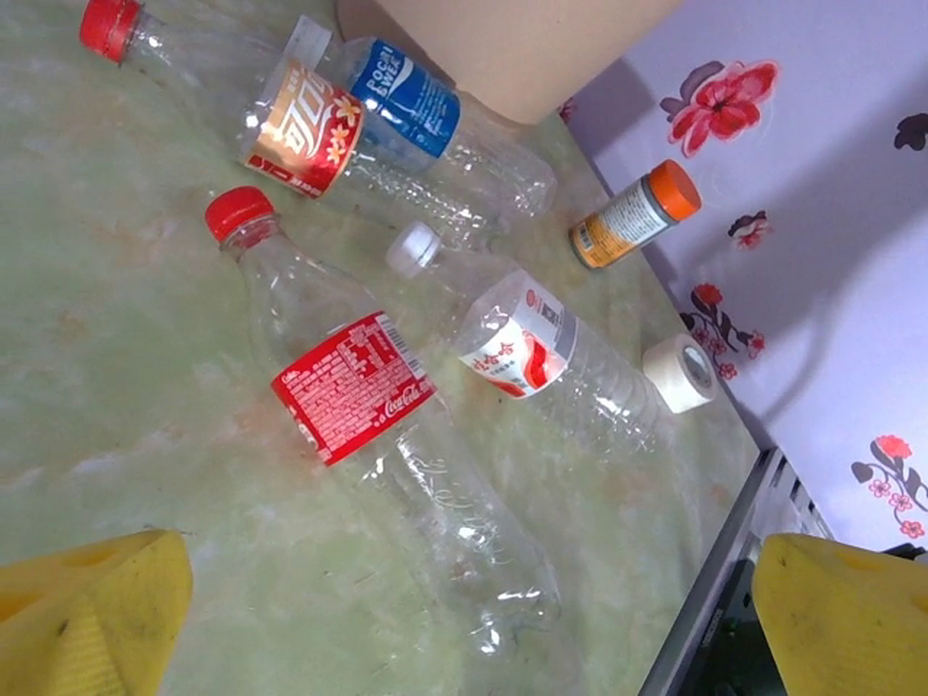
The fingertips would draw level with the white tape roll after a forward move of 14.3 inches.
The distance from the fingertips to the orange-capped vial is 17.4 inches.
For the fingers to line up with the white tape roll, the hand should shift 7.1 inches to the right.
